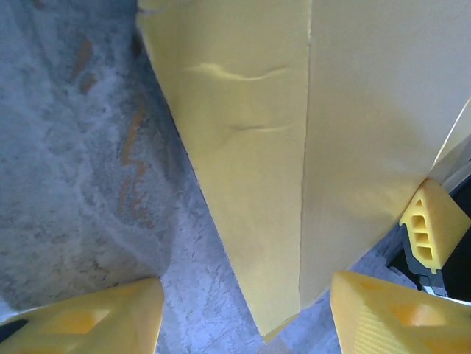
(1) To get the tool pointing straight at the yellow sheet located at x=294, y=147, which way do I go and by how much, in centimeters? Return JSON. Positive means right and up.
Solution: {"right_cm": 1.6, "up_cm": 4.0}
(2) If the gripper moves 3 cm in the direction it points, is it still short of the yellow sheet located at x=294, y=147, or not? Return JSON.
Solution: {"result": false}
